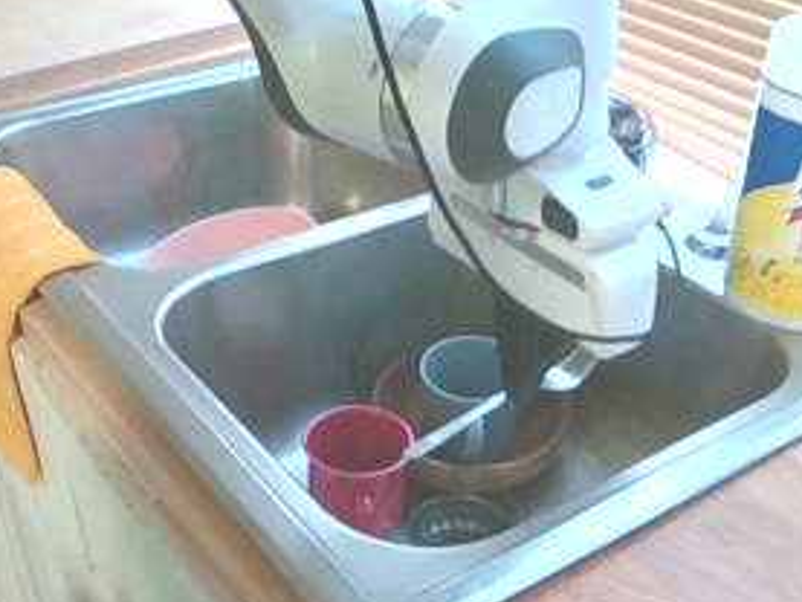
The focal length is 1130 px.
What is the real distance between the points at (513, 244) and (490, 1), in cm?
19.7
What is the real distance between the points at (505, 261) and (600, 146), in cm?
11.2
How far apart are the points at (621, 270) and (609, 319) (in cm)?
3.1
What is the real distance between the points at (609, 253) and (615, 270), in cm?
1.1
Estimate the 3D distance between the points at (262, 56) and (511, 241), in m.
0.212
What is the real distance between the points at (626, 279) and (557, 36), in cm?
15.9
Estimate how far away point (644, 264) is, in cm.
69.4
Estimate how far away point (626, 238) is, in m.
0.682
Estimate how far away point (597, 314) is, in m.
0.701
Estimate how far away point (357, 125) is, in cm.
62.7
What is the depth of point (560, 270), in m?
0.727
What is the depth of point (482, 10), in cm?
58.8
